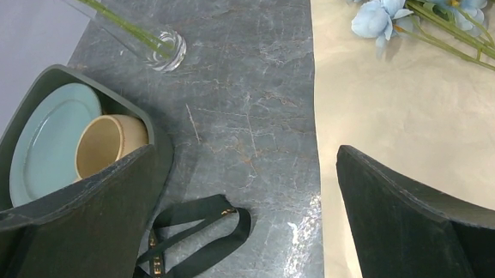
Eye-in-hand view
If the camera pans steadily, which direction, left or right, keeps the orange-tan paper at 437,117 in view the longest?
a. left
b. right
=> b.
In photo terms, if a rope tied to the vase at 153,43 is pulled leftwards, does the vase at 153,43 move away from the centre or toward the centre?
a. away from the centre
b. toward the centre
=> a.
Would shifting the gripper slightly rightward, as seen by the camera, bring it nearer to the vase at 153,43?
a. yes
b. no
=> b.
